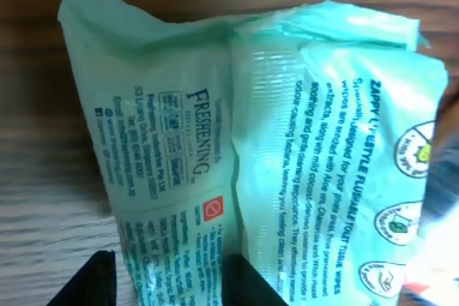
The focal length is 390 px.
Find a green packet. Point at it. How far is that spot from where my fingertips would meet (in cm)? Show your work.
Where the fingertips would meet: pixel (171, 273), depth ≈ 9.5 cm
Green packet: pixel (260, 113), depth ≈ 8.6 cm
Ahead = object depth - fingertip depth = 8.6 - 9.5 = -0.9 cm
Right of the fingertips ≈ 2.0 cm
Down from the fingertips ≈ -3.9 cm
Total distance = √(ahead² + right² + down²) = √((-0.9)² + 2.0² + (-3.9)²) = 4.5 cm
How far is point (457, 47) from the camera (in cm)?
10.6
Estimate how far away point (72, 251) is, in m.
0.112
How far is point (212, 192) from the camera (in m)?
0.088
